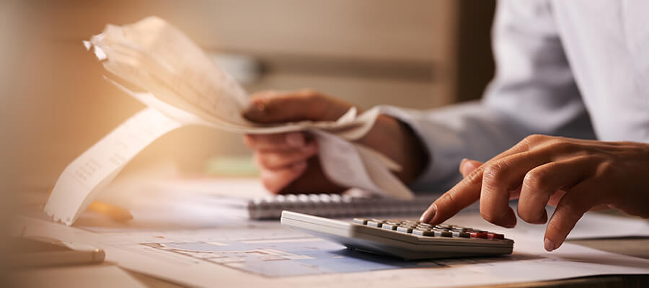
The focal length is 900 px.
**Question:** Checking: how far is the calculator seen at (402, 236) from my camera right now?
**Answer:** Around 543 mm

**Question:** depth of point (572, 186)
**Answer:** Around 604 mm

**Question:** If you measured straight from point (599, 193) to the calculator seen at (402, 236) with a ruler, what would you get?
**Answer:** Around 145 mm

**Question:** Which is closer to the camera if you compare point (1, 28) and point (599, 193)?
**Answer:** Point (1, 28)

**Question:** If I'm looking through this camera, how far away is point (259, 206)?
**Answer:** Around 776 mm

